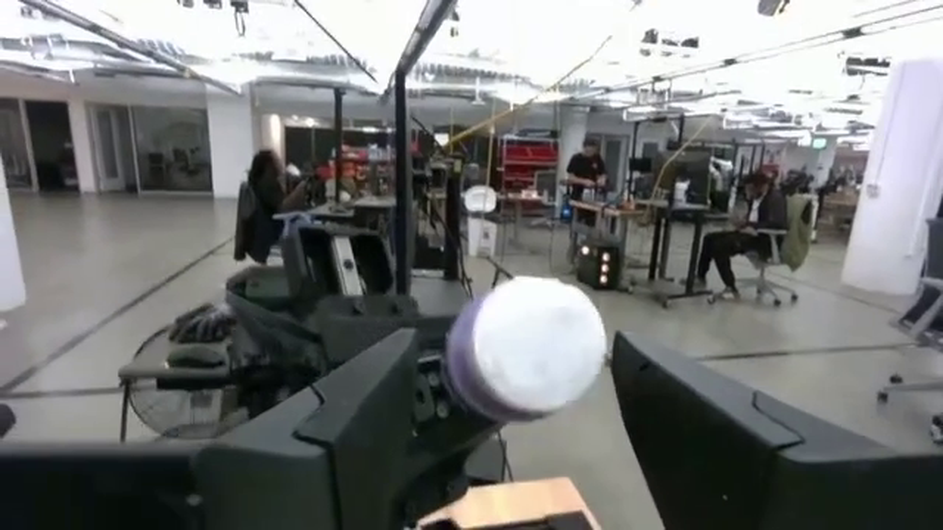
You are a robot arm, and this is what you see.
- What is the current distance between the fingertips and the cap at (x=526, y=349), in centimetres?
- 1.4 cm
